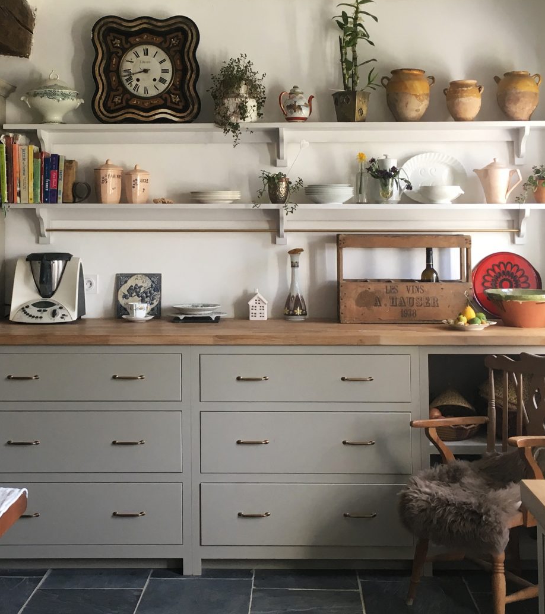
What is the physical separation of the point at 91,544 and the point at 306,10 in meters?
2.46

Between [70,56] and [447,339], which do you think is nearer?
[447,339]

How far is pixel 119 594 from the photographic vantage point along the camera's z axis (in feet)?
8.80

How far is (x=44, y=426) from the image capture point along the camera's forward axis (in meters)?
2.83

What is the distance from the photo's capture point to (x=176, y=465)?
2.83m

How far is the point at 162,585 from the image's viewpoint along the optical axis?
2.76 m

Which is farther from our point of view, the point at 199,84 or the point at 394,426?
the point at 199,84

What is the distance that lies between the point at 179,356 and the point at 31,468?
0.73m

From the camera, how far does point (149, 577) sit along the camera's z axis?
2.82 meters

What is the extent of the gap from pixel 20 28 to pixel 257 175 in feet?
3.96

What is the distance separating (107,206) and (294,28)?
1.17 metres

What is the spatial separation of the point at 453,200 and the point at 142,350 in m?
1.54

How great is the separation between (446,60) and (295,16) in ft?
2.32

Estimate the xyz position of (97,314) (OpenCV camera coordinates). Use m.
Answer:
(-0.81, 0.03, 3.37)

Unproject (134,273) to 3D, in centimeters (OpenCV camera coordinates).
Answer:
(-63, -15, 335)

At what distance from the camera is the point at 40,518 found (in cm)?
283

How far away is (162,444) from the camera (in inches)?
111

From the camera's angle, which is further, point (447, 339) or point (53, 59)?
point (53, 59)

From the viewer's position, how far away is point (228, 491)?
283cm

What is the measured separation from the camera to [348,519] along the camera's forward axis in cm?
283

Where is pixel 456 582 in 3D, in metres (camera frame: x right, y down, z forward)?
(0.70, 1.05, 2.79)
